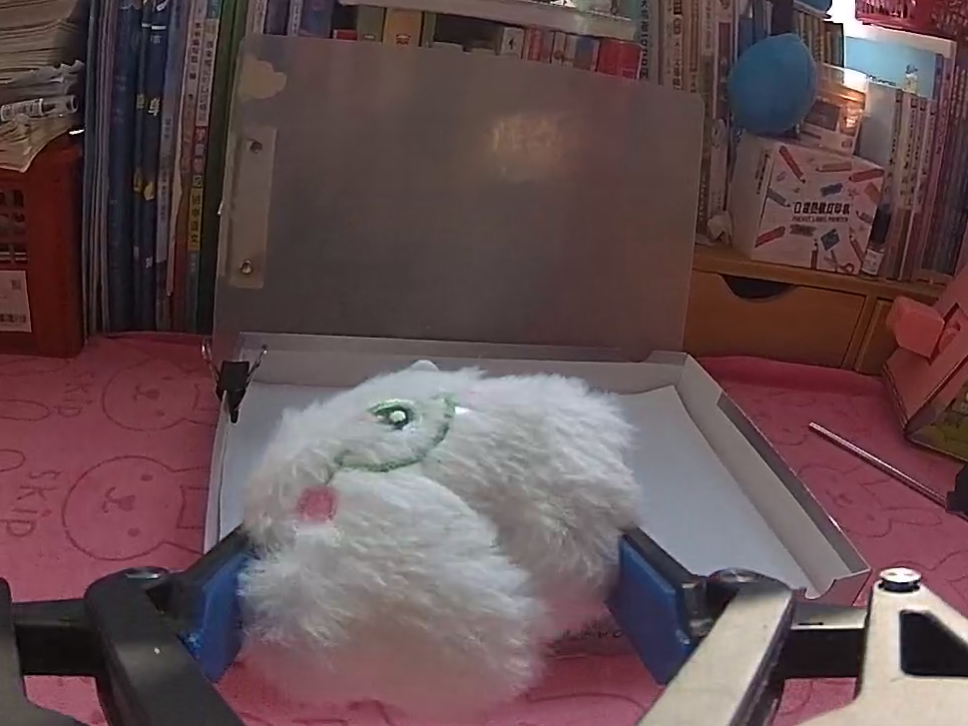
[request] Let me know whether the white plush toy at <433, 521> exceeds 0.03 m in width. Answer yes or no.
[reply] Yes.
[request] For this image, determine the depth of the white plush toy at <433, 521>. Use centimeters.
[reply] Roughly 12.6 cm.
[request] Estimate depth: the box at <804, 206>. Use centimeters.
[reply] Roughly 52.8 cm.
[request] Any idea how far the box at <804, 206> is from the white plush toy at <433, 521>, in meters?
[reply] Roughly 0.515 m.
